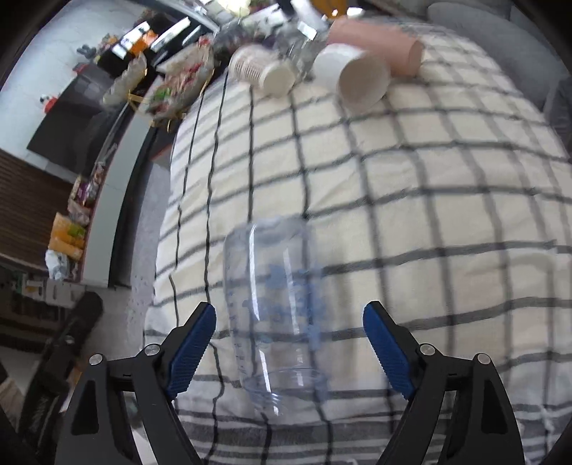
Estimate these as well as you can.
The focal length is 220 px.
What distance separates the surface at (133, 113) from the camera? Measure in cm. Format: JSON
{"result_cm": 125.1}
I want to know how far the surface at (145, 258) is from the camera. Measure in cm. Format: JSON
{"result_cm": 116.0}
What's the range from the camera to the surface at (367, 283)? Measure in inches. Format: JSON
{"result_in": 6.2}
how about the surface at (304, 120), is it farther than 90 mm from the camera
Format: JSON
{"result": true}
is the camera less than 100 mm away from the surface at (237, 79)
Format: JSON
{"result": false}
